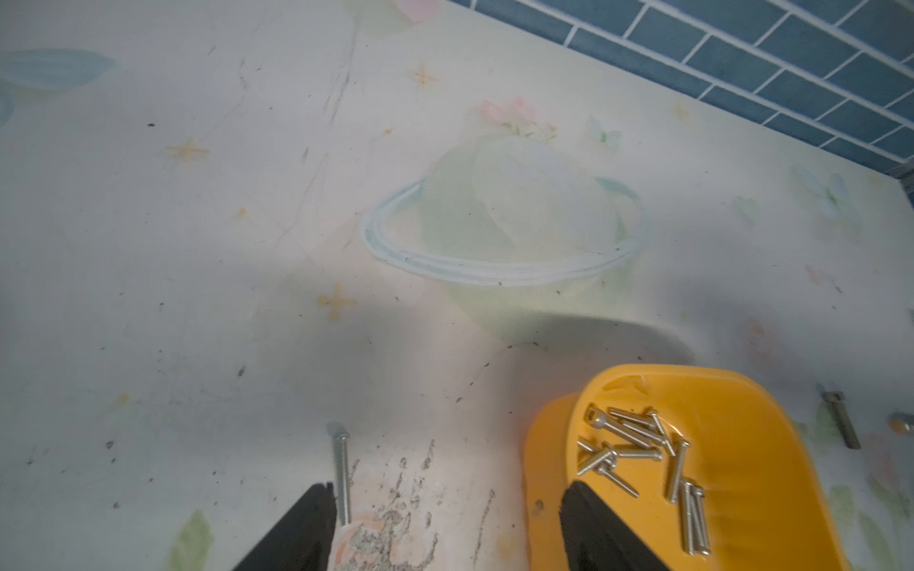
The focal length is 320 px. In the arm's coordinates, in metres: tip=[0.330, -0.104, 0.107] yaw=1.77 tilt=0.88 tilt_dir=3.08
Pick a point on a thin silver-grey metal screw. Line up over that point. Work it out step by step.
Thin silver-grey metal screw: pixel (341, 455)
Going straight down, the gripper lands at: (395, 463)
Gap right in the picture ≈ -0.031 m
Gap up in the picture ≈ 0.005 m
Picture right, in the arm's axes = (cos(yaw), sin(yaw)) = (cos(1.77), sin(1.77)) = (-0.198, 0.980)
Picture up, in the arm's axes = (-sin(yaw), cos(yaw)) = (-0.980, -0.198)
Move = gap right × picture right + gap up × picture up = -0.031 × (-0.198, 0.980) + 0.005 × (-0.980, -0.198) = (0.001, -0.031) m
Target = tip + move = (0.330, -0.104) + (0.001, -0.031) = (0.331, -0.135) m
Length of the move = √(0.001² + (-0.031)²) = 0.031 m
Lined up already (within 0.02 m)? 0.031 ≥ 0.02, so no
